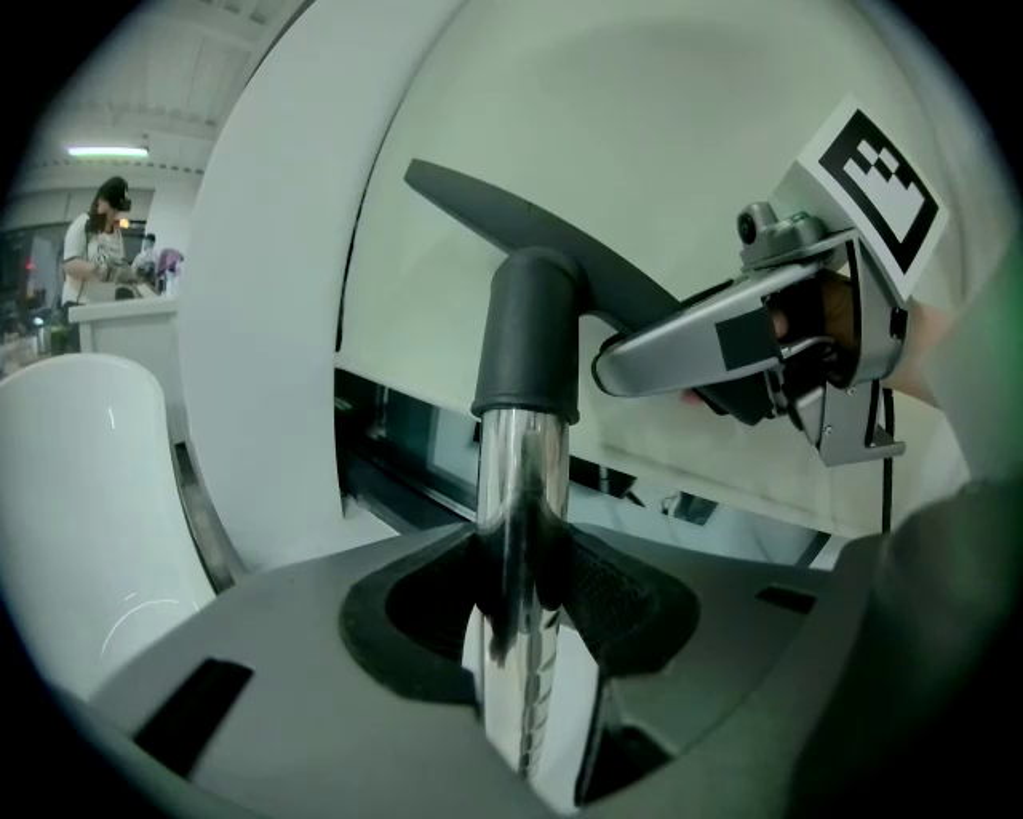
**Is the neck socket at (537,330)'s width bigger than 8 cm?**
no

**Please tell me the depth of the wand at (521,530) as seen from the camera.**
Somewhere near 7.9 cm.

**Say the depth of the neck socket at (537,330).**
About 8.7 cm.

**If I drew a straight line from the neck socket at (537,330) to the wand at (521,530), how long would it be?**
About 7.2 cm, straight-line.

